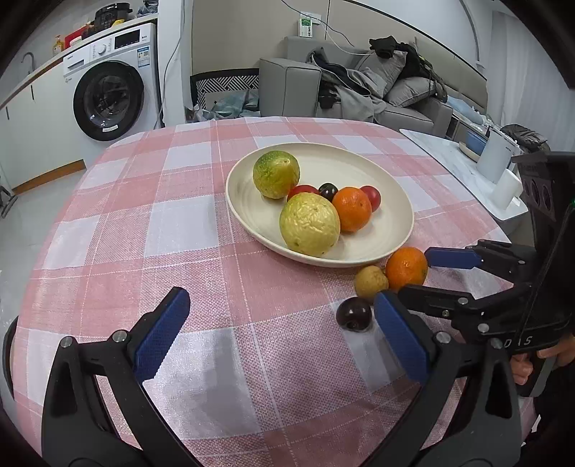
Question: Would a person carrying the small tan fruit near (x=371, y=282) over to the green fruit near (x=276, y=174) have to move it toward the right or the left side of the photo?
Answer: left

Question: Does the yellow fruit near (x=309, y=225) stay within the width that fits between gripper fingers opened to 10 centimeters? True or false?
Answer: true

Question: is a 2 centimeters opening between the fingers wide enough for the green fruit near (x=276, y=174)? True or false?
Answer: false

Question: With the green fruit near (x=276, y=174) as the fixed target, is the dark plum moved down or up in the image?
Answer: up

